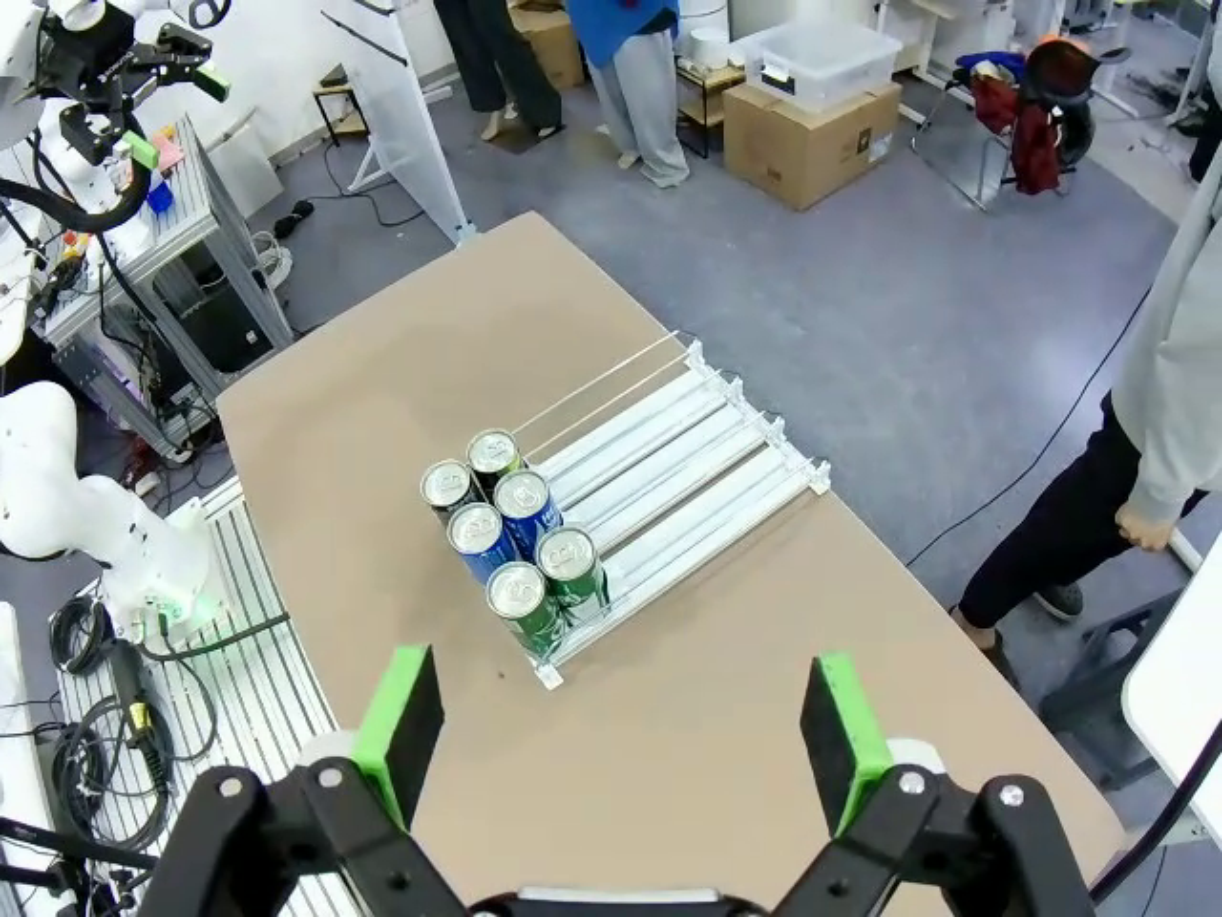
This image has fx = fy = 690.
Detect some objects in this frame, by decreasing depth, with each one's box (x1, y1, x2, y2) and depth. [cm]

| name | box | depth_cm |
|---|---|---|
| small wooden stool | [313, 82, 369, 145] | 290.1 |
| cardboard box | [510, 0, 584, 90] | 260.0 |
| small wooden stool | [676, 57, 745, 159] | 229.8 |
| clear plastic bin | [737, 19, 903, 111] | 208.9 |
| cardboard box | [726, 84, 899, 210] | 207.9 |
| dark red cloth | [972, 76, 1060, 195] | 192.7 |
| black chair | [911, 40, 1130, 212] | 169.5 |
| white board | [323, 0, 474, 245] | 169.3 |
| black chair | [1039, 588, 1182, 791] | 113.9 |
| white can rack | [527, 340, 831, 690] | 77.4 |
| blue soda can | [493, 470, 563, 560] | 62.3 |
| blue soda can | [447, 502, 517, 585] | 61.5 |
| green soda can | [537, 525, 609, 623] | 59.1 |
| green soda can | [487, 562, 565, 659] | 58.1 |

